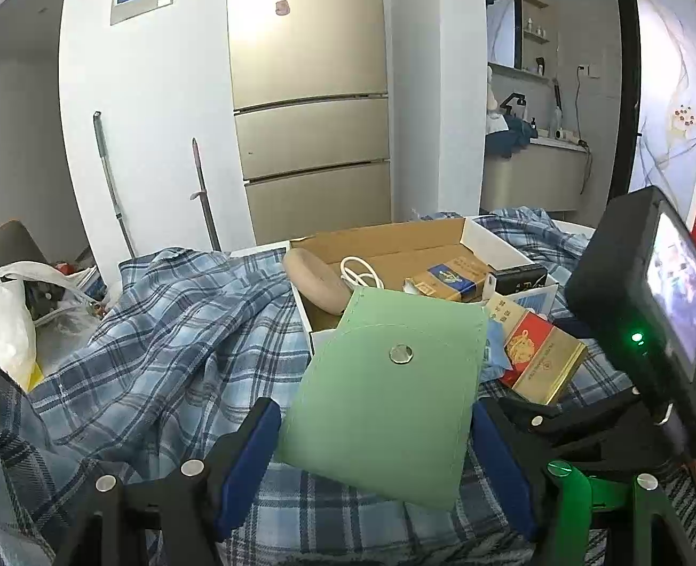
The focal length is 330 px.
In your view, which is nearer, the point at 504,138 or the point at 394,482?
the point at 394,482

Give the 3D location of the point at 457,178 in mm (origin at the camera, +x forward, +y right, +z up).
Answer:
(1337, 471, 470)

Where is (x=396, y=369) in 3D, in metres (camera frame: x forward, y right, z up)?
(0.129, 0.020, -0.035)

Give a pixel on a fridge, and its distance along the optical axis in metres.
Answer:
(312, 110), 0.980 metres

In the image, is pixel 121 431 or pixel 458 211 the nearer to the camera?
pixel 121 431

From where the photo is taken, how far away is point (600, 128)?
1.414m

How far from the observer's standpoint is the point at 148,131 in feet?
3.993

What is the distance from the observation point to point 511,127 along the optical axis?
1250 mm

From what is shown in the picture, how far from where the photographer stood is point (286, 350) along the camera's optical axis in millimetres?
280

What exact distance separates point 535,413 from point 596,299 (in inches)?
4.18

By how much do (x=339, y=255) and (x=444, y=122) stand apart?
108.7 centimetres

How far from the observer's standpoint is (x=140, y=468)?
0.163 meters

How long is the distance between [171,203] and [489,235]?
4.985ft

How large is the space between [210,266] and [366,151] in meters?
0.847

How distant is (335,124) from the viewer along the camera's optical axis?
40.30 inches

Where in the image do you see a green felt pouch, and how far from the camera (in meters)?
(397, 387), 0.123 meters

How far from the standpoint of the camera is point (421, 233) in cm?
41.5

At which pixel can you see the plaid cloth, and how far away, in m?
(173, 339), 0.274 m

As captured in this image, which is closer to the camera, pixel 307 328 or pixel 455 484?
pixel 455 484

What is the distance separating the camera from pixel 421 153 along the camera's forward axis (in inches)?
55.25
